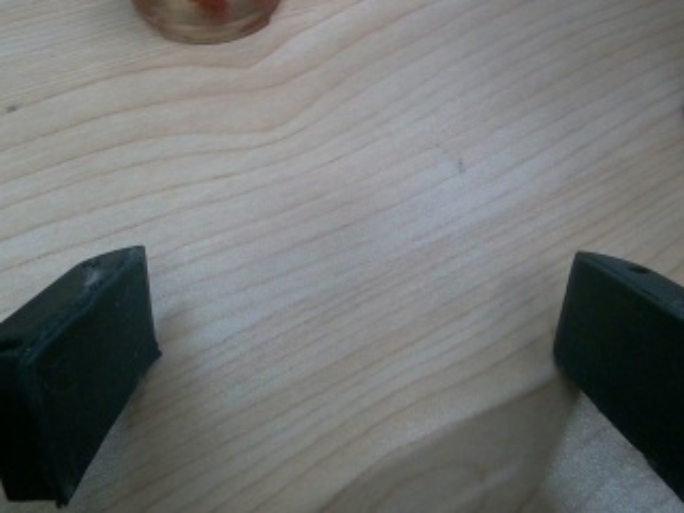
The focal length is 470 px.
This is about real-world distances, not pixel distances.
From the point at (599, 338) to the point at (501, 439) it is 1.1 inches.
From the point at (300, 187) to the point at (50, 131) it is 2.8 inches.
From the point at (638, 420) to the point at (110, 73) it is 5.9 inches.
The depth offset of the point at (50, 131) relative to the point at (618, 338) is 1.7 inches.
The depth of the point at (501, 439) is 3.7 inches.
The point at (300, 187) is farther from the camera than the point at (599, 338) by 1.4 inches.
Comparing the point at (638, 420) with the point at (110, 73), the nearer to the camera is the point at (638, 420).
